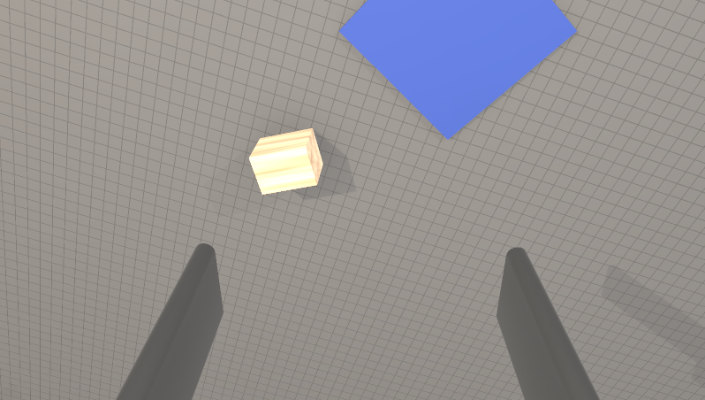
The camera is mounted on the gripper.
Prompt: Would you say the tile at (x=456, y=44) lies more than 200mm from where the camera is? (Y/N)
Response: Y

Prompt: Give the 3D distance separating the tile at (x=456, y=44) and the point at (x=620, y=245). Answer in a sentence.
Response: I get 193mm.

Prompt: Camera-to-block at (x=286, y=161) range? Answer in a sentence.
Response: The camera is 329mm from the block at (x=286, y=161).

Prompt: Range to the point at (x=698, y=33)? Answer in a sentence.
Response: It's 301mm away.

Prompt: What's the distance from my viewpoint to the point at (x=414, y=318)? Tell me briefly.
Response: 427mm or so.

